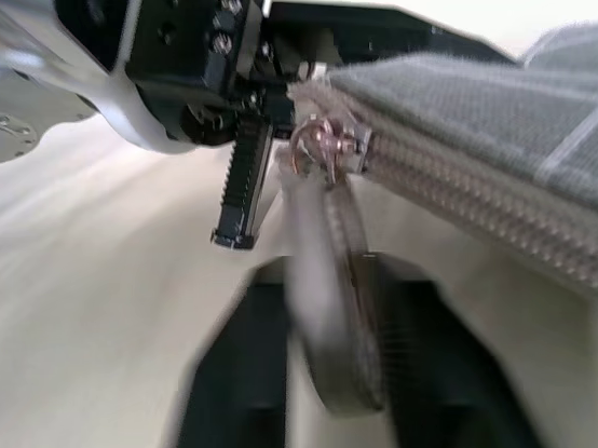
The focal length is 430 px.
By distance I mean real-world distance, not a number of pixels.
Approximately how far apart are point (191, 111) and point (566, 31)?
4.28 inches

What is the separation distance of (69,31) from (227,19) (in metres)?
0.038

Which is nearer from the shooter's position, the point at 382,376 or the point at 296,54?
the point at 382,376

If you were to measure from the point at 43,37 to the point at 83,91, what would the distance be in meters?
0.023

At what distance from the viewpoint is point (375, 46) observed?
124 mm

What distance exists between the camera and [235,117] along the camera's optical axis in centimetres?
15.4

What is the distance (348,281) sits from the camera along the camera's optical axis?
0.080 meters

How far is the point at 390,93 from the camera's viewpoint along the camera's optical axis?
0.076m

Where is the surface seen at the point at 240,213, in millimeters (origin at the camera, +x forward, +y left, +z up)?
(156, 22, 4)

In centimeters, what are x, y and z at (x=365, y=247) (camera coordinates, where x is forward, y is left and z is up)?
(8.8, -1.4, -0.5)

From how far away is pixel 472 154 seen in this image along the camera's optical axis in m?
0.067

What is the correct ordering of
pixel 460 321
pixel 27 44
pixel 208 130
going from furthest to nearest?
1. pixel 208 130
2. pixel 27 44
3. pixel 460 321

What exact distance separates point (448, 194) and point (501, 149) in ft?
0.036

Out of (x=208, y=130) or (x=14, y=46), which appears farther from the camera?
(x=208, y=130)

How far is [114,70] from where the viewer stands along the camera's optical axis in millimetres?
113

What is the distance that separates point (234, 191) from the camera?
0.511ft

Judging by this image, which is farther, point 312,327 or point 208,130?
point 208,130

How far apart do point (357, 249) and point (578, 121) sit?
0.144ft

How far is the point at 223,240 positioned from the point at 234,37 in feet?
0.237

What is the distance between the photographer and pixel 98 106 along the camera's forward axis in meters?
0.126

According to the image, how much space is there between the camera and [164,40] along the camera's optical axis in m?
0.114

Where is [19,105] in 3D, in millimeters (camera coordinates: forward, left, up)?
(170, 111, 47)

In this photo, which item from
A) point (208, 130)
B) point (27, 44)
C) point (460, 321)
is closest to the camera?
point (460, 321)
